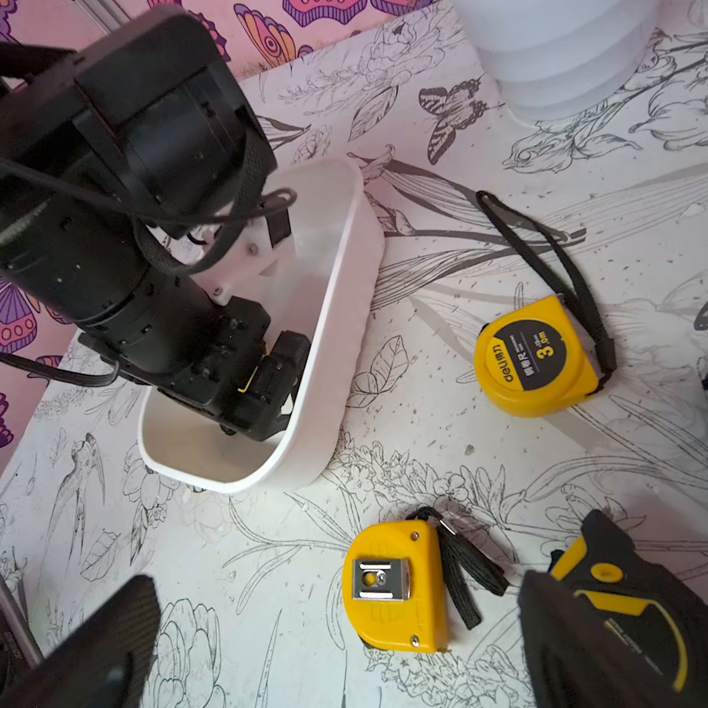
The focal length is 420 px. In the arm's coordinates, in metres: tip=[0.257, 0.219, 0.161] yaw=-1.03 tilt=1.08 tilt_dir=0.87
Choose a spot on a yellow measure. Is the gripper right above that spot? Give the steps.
Yellow measure: at (535, 371)
Where the gripper would land: (502, 612)
Offset right in the picture ≈ 0.044 m
Offset up in the picture ≈ 0.102 m
Picture right, in the arm's axes = (cos(yaw), sin(yaw)) = (cos(-1.03), sin(-1.03)) = (0.515, -0.857)
Picture up, in the arm's axes = (-sin(yaw), cos(yaw)) = (0.857, 0.515)
Move = offset right × picture right + offset up × picture up = 0.044 × (0.515, -0.857) + 0.102 × (0.857, 0.515) = (0.110, 0.015) m
Target = tip + move = (0.257, 0.219) + (0.110, 0.015) = (0.367, 0.234) m
Length of the move = √(0.110² + 0.015²) = 0.111 m
Lined up (within 0.02 m)? 0.111 ≥ 0.02, so no
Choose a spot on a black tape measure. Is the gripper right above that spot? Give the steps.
Black tape measure: at (646, 604)
Where the gripper would land: (502, 612)
Offset right in the picture ≈ 0.061 m
Offset up in the picture ≈ 0.001 m
Picture right, in the arm's axes = (cos(yaw), sin(yaw)) = (cos(-1.03), sin(-1.03)) = (0.515, -0.857)
Picture up, in the arm's axes = (-sin(yaw), cos(yaw)) = (0.857, 0.515)
Move = offset right × picture right + offset up × picture up = 0.061 × (0.515, -0.857) + 0.001 × (0.857, 0.515) = (0.032, -0.052) m
Target = tip + move = (0.257, 0.219) + (0.032, -0.052) = (0.289, 0.167) m
Length of the move = √(0.032² + (-0.052)²) = 0.061 m
Lined up (within 0.02 m)? 0.061 ≥ 0.02, so no
